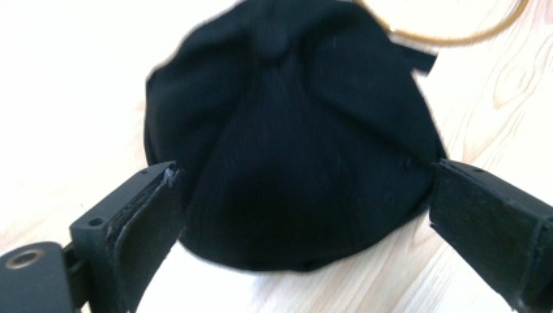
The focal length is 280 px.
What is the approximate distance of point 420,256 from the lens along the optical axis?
0.597ft

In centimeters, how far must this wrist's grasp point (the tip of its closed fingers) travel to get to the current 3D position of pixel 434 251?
12.7

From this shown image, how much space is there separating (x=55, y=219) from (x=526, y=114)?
35.9 cm

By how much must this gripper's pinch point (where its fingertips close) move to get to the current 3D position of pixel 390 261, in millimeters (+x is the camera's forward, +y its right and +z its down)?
(69, 64, 60)

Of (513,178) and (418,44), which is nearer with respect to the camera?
(513,178)

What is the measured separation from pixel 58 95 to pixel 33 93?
0.025 m

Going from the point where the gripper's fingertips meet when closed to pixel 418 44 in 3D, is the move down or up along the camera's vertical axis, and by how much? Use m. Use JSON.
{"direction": "up", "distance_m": 0.099}

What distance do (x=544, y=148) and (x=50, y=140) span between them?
379 mm

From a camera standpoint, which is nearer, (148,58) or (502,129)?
(502,129)

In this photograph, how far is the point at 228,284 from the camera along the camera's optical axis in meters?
0.188

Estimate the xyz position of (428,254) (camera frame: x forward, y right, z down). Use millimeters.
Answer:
(182, 98, 64)

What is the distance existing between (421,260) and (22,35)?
1.317 feet

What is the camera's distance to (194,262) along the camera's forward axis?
19.4 cm

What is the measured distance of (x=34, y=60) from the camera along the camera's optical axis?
265 mm

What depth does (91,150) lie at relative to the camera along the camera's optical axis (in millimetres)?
229

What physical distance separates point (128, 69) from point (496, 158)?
0.302 m

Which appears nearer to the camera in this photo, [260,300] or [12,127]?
[260,300]

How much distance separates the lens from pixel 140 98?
24.0cm

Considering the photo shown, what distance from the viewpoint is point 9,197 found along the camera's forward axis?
223mm

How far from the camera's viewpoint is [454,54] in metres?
0.225

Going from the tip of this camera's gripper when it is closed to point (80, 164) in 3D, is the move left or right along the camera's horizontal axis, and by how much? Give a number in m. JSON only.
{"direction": "left", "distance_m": 0.168}

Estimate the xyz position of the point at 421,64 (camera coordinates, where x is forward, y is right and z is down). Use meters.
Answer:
(0.225, 0.116, -0.074)

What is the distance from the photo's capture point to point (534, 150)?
0.643ft

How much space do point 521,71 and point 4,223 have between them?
41.3 cm

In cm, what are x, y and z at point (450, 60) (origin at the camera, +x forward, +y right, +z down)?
(22.4, 13.8, -7.7)
